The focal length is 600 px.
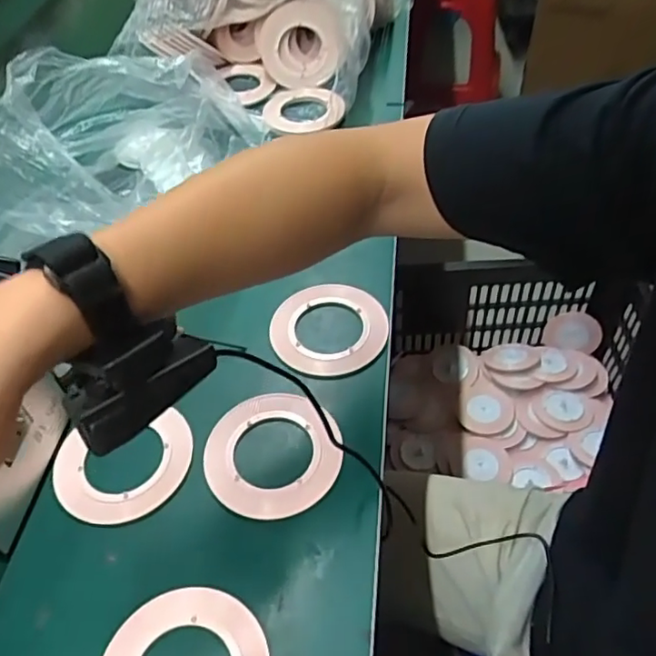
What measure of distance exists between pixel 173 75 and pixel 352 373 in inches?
13.77

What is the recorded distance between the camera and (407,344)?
1.19 metres

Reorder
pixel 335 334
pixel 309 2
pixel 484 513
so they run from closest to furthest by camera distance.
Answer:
1. pixel 335 334
2. pixel 484 513
3. pixel 309 2

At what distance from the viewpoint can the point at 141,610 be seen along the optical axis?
0.38m

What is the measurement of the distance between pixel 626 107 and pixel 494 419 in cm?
80.8

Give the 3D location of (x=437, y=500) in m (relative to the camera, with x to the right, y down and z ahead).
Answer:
(0.111, 0.175, 0.608)

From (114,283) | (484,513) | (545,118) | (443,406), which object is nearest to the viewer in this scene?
(114,283)

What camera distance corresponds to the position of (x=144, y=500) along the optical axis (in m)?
0.43

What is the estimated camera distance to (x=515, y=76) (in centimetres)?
221.5

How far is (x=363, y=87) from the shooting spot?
0.79 meters

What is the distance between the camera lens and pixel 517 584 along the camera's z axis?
538 mm

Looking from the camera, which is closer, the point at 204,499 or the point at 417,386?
the point at 204,499

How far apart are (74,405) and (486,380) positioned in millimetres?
940

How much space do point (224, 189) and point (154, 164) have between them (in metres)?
0.40

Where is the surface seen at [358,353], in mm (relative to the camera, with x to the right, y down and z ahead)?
(26, 22, 505)

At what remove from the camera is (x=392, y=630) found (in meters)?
0.60

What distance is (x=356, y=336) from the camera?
0.52 meters

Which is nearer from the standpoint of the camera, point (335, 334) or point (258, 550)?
point (258, 550)

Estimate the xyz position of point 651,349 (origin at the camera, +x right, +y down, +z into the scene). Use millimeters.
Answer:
(177, 12, 327)

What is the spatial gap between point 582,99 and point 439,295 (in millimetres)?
766

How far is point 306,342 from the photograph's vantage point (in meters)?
0.51

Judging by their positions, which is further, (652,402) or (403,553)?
(403,553)

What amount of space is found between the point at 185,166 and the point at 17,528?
375 millimetres
